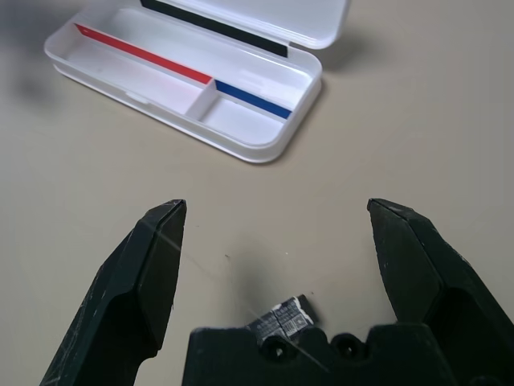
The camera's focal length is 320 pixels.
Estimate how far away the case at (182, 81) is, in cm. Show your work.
Real size ≈ 17.6 cm
Endpoints: (77, 81), (320, 81)
Size in the image = 320 − 77 = 243 px
Distance = focal length × real size / size in the image = 320 × 17.6 / 243 = 23.2 cm
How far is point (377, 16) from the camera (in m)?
0.244
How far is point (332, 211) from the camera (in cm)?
18.0
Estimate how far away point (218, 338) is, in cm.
6.2
